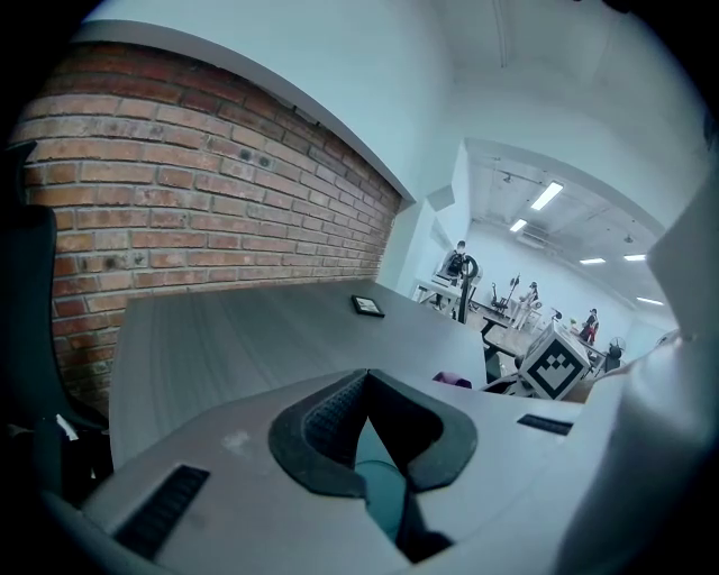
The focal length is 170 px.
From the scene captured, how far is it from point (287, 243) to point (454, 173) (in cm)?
124.4

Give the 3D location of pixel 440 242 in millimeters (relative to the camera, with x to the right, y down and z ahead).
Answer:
(1429, -824, 2863)

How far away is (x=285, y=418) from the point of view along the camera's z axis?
5.5cm

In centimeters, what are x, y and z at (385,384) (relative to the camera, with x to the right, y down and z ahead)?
(1.3, 5.4, 8.6)

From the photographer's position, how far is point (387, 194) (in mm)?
1090

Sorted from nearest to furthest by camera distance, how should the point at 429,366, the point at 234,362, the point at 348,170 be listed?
the point at 234,362 < the point at 429,366 < the point at 348,170

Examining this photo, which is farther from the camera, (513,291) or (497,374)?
(513,291)

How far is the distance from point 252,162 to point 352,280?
0.784 meters

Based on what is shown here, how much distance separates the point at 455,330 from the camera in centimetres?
74.7

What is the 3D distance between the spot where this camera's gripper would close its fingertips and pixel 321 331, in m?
0.373

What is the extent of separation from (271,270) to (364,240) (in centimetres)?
64.4

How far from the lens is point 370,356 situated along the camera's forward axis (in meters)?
0.416

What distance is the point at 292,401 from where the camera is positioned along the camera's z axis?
2.67 inches

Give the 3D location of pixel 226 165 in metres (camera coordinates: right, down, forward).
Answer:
(-0.413, -0.371, 0.366)

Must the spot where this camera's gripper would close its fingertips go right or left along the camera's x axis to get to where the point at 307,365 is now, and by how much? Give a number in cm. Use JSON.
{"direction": "left", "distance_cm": 12.2}

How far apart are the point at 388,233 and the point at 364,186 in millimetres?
486

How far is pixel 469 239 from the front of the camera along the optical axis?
16.440 feet

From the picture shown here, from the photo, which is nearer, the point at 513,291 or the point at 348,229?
the point at 348,229

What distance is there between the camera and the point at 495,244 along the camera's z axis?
4571mm

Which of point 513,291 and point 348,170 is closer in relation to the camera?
point 348,170

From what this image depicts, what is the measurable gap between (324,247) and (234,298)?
0.502 m

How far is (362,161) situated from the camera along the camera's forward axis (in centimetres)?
78.8

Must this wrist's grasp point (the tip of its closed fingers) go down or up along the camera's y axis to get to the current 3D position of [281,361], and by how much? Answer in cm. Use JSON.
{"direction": "down", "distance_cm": 9.8}

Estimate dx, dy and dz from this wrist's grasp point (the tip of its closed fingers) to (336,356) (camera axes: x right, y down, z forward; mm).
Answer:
(-68, 109, 269)

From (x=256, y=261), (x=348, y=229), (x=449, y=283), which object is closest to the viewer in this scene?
(x=256, y=261)

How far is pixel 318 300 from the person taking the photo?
63.8cm

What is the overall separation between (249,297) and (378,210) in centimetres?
93.9
